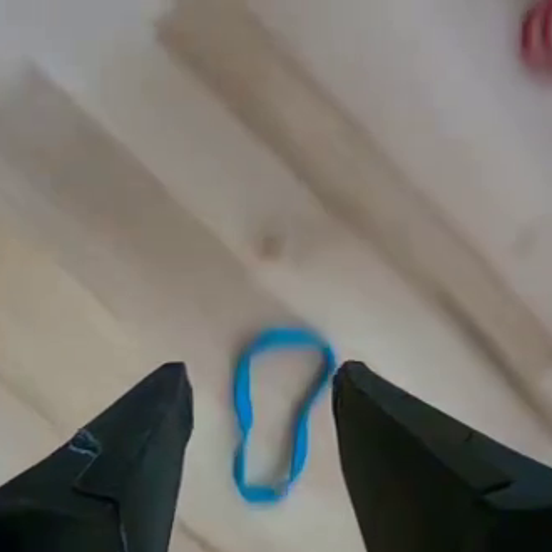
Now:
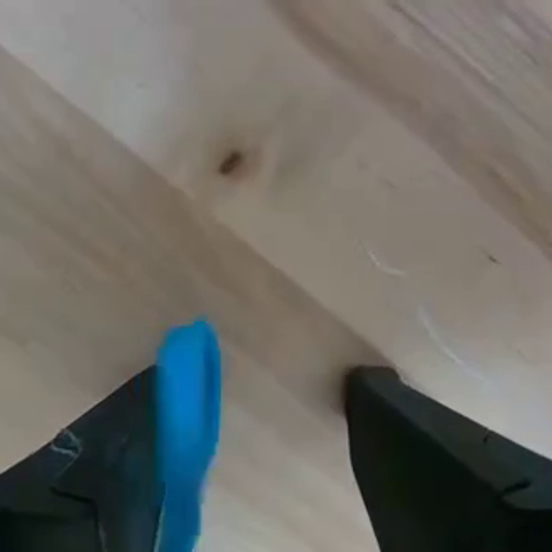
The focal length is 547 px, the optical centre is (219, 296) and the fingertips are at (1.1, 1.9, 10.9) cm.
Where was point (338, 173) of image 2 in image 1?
[323, 259]
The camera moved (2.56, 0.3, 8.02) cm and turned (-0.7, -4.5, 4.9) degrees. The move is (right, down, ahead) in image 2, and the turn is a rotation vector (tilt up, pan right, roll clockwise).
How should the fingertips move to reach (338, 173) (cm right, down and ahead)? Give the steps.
Match in image 1: (323, 259)
Lens distortion: small
With the camera's turn undone = (323, 259) rotated by (0.7, 4.5, -4.9) degrees = (364, 241)
Parallax in y = 241 - 173 = 68 px
Pixels from centre = 241 - 296 = -55 px
Depth = (focal length * move down - pixels from centre * move ahead) / parallax = (547 * 0.3 - (-55) * 8.02) / 68 = (164.1 - (-441.1)) / 68 = 605.2 / 68 = 8.9 cm
Right of the camera = (x - centre x) * depth / focal length = (338 - 219) * 8.9 / 547 = 1.9 cm
Down from the camera = (y - centre y) * depth / focal length = (173 - 296) * 8.9 / 547 = -2.0 cm
Offset = (right, down, depth) - fingertips = (1.9, -2.0, 8.9) - (1.1, 1.9, 10.9) = (0.8, -3.9, -2.0) cm
Would the fingertips close on that exact spot? no
